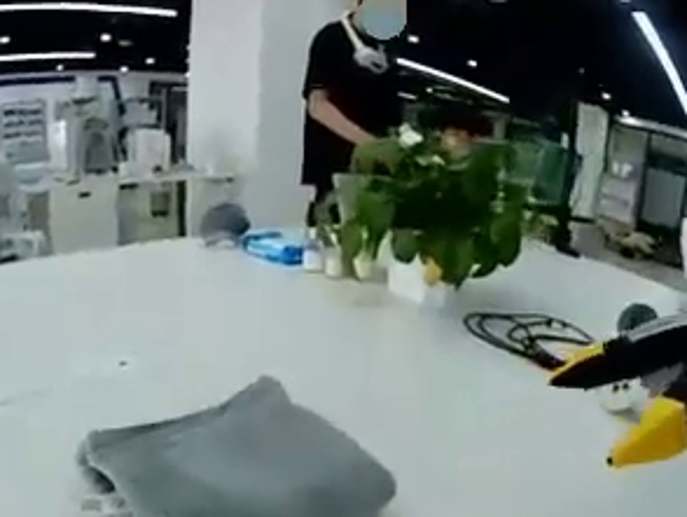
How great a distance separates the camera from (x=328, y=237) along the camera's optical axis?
0.924 meters

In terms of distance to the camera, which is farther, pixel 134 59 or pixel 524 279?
pixel 134 59

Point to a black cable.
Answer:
(531,335)

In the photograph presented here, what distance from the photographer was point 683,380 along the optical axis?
23.4 cm

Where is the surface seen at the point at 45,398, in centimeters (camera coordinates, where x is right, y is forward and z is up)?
(-30.4, 42.6, -13.5)

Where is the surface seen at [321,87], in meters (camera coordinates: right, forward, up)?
(-0.065, 1.776, 0.640)

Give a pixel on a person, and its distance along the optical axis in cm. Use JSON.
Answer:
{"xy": [358, 71], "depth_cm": 176.3}

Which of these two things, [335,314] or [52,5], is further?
[52,5]

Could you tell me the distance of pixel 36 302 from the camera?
68.5 centimetres

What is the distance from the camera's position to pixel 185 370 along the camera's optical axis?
0.525 meters

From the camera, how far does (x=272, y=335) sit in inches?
25.70

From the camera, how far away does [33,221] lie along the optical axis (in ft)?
7.773

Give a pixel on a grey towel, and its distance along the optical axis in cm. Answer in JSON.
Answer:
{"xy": [237, 485], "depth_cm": 27.9}

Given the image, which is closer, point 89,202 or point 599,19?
point 89,202

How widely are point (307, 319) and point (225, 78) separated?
330.4 cm

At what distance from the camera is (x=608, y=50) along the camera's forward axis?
4.619m

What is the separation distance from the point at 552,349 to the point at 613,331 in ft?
0.868

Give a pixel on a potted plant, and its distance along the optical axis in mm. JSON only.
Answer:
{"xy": [440, 211], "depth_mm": 780}

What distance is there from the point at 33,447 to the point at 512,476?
43.7 cm

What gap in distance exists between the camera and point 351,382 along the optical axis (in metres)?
0.549

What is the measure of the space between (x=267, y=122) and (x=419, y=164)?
2771 millimetres
